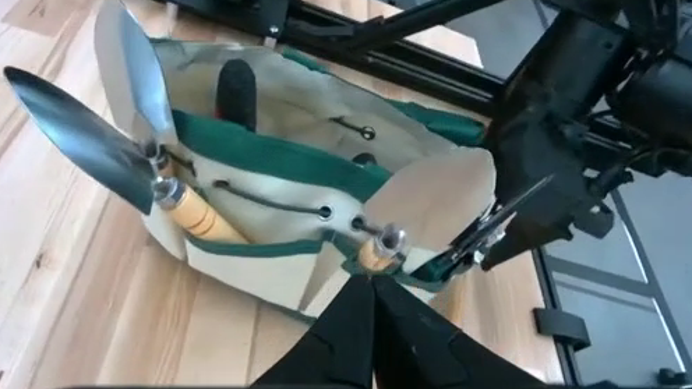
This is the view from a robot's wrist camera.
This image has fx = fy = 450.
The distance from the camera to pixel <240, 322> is three hundred twenty-seven millimetres.
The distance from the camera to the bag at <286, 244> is two hundred fifty millimetres.
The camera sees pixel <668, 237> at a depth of two thousand two hundred thirty-two millimetres.
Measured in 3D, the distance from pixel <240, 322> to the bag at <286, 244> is one hundred eleven millimetres.
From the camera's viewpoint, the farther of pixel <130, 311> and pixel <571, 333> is pixel <571, 333>.
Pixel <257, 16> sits five hundred fifty millimetres from the camera.
